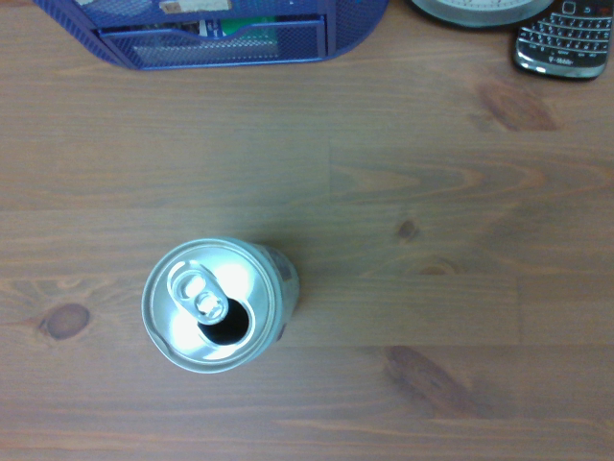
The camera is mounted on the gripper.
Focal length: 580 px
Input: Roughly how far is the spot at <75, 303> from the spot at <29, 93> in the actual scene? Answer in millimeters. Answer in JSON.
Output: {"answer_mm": 145}
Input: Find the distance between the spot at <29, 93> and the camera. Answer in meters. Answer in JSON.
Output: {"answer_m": 0.396}
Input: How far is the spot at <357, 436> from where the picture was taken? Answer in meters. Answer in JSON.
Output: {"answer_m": 0.372}
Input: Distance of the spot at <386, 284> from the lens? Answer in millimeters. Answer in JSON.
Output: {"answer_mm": 380}
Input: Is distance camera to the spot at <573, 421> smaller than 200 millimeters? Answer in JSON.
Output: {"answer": false}
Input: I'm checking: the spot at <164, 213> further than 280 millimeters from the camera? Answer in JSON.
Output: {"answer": true}
